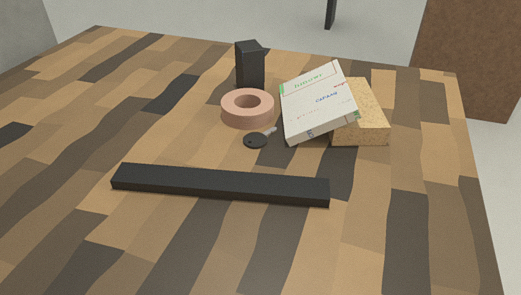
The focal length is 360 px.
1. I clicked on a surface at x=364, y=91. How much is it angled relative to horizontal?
About 0°
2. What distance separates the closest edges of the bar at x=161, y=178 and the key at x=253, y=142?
About 47 millimeters
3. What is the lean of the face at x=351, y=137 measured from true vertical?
About 0°
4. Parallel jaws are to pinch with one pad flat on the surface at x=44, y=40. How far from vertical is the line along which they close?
About 90°
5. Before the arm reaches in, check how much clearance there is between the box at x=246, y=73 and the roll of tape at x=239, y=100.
About 6 millimeters
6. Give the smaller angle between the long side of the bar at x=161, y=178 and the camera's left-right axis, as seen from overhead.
About 7°
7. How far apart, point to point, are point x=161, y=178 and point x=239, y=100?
About 150 millimeters
